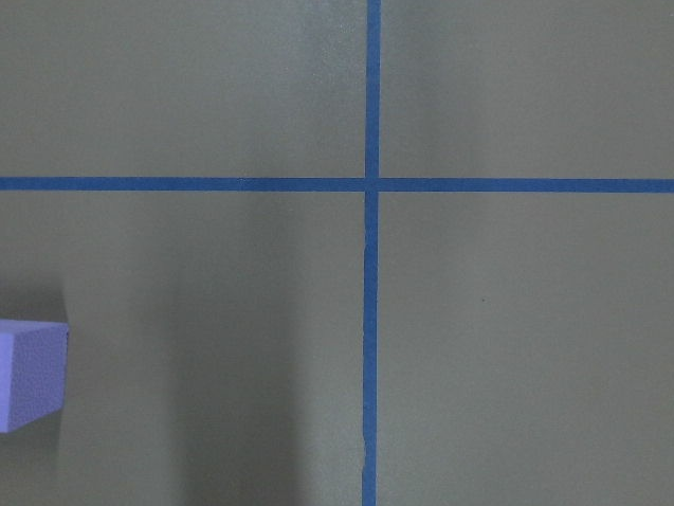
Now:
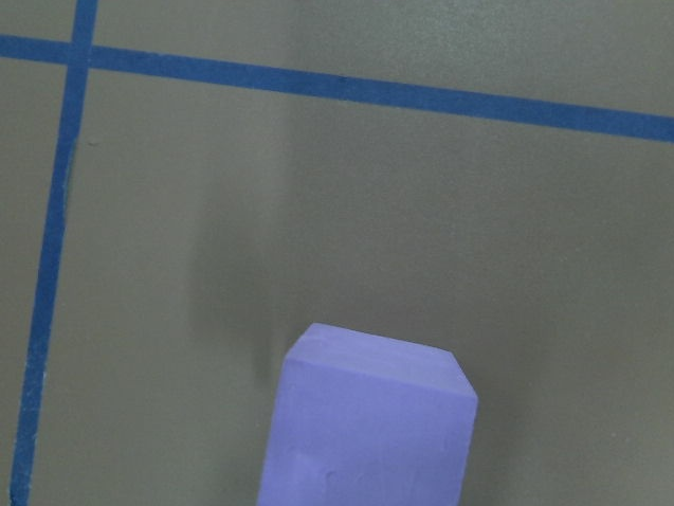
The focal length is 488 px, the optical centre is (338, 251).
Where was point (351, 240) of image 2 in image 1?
[6, 267]
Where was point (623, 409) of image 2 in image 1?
[164, 337]
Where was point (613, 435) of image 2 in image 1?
[161, 353]
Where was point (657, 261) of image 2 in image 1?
[169, 255]
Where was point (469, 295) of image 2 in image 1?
[73, 288]
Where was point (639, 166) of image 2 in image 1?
[151, 206]
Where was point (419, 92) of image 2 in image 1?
[32, 182]
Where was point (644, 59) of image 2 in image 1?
[145, 150]
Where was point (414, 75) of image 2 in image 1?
[28, 174]
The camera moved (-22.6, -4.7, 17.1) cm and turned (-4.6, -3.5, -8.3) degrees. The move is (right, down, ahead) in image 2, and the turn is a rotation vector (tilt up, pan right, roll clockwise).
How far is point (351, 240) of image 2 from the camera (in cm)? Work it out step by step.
Same point in image 1: (6, 267)
Lens distortion: small
Corrected for the turn = (6, 267) rotated by (4.6, 3.5, 8.3) degrees = (50, 184)
Parallax in x = 50 - 351 = -301 px
Pixels from centre = 50 - 338 = -288 px
Depth = (focal length * move right - pixels from centre * move ahead) / parallax = (488 * (-22.6) - (-288) * 17.1) / (-301) = (-11028.8 - (-4924.8)) / (-301) = -6104 / (-301) = 20.3 cm
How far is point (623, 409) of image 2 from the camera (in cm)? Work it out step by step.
Same point in image 1: (164, 337)
Lens distortion: small
Corrected for the turn = (164, 337) rotated by (4.6, 3.5, 8.3) degrees = (191, 273)
Parallax in x = 191 - 623 = -432 px
Pixels from centre = 191 - 338 = -147 px
Depth = (focal length * move right - pixels from centre * move ahead) / parallax = (488 * (-22.6) - (-147) * 17.1) / (-432) = (-11028.8 - (-2513.7)) / (-432) = -8515.1 / (-432) = 19.7 cm
